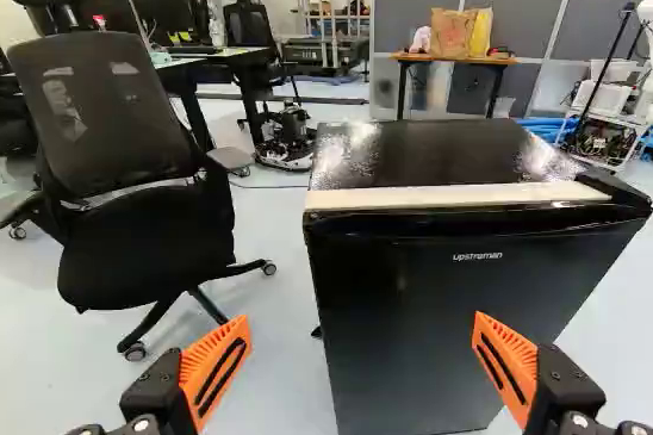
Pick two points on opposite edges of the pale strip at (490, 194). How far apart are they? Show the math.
Actual size ≈ 41.3 cm
Edges: (305, 201), (598, 191)
Apparent size = √((598 - 305)² + (201 - 191)²) = 293 px
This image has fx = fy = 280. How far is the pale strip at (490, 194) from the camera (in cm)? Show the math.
Depth = focal length · actual size / apparent size = 280 · 41.3 / 293 = 39.5 cm
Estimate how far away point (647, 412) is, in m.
0.920
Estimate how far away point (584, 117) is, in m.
2.219
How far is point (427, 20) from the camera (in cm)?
254.4
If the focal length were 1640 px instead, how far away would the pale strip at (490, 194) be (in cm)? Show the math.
Depth = focal length · actual size / apparent size = 1640 · 41.3 / 293 = 231.2 cm
